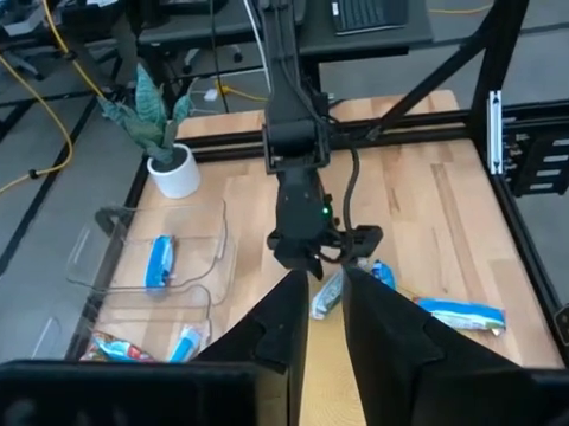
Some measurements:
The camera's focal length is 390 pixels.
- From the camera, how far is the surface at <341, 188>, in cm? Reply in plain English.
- I'd say 77.8 centimeters.
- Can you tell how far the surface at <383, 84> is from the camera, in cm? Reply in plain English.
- Estimated at 240.1 centimeters.
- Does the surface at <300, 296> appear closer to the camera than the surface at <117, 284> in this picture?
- Yep.
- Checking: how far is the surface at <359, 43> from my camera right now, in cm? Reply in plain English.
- About 101.0 centimeters.
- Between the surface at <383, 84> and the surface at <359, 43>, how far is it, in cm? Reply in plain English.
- Roughly 149.5 centimeters in a straight line.
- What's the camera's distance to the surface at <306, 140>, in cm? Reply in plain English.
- About 49.1 centimeters.
